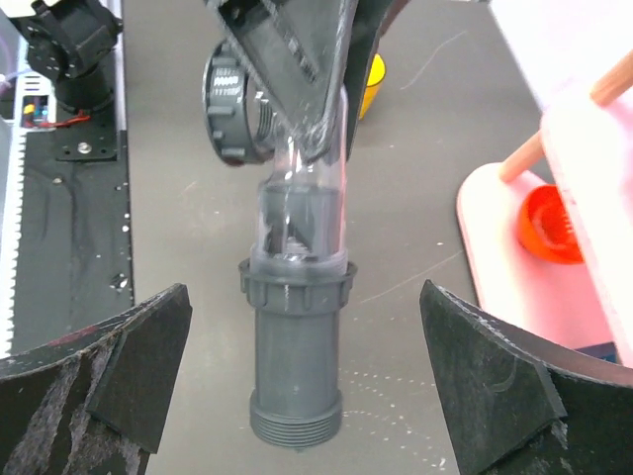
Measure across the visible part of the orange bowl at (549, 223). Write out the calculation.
Actual size ≈ 9.7 cm
Opposite edges: (530, 191), (555, 262)
Size in pixels = √((555 − 530)² + (262 − 191)²) = 75 px
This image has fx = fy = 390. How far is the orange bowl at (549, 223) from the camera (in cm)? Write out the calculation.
Distance from the camera = focal length × actual size ÷ size in pixels = 390 × 9.7 ÷ 75 = 50.4 cm
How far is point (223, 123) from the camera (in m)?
0.194
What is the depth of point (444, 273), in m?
0.533
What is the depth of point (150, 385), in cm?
11.0
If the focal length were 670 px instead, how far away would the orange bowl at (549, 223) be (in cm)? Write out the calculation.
Distance from the camera = focal length × actual size ÷ size in pixels = 670 × 9.7 ÷ 75 = 86.7 cm
